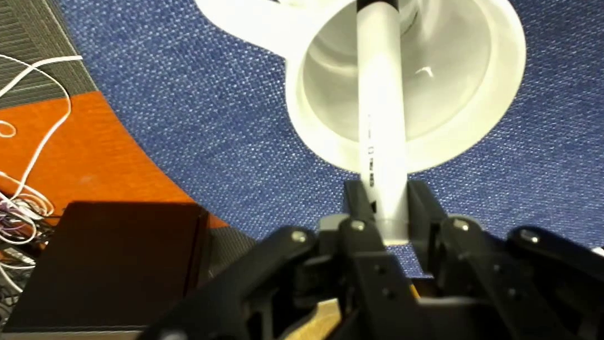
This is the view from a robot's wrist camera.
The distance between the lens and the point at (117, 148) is one thousand one hundred ninety-nine millimetres.
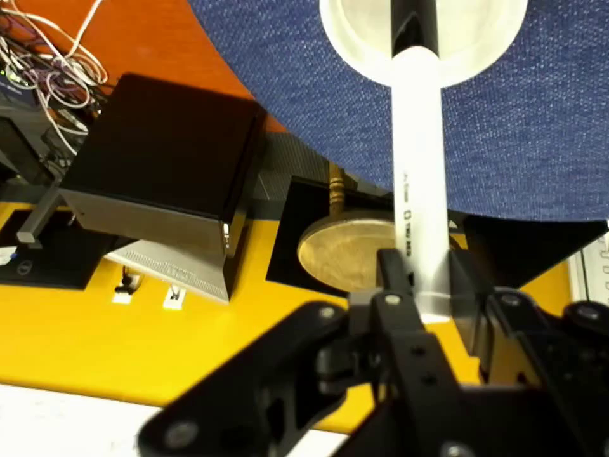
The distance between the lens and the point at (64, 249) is one thousand seven hundred eighty-six millimetres.
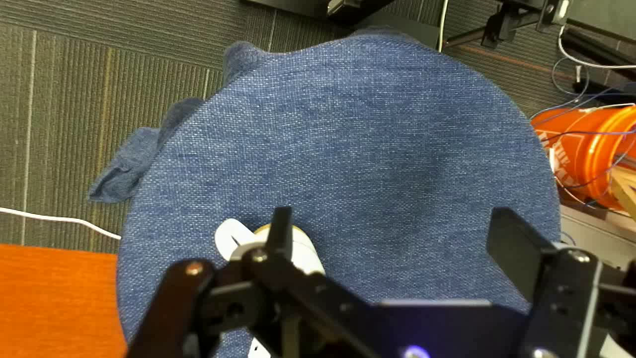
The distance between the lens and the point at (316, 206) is four hundred forty-five millimetres.
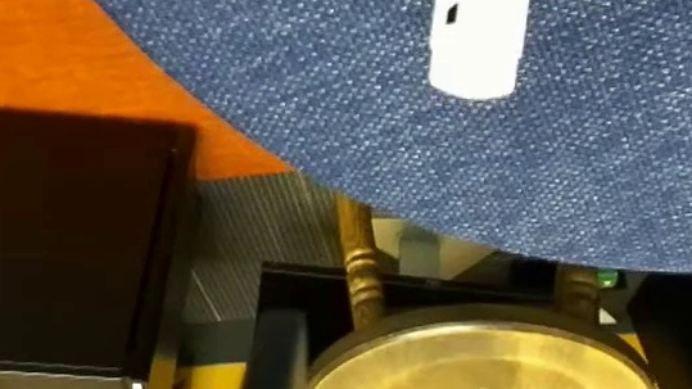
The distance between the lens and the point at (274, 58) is three hundred eighty-eight millimetres.
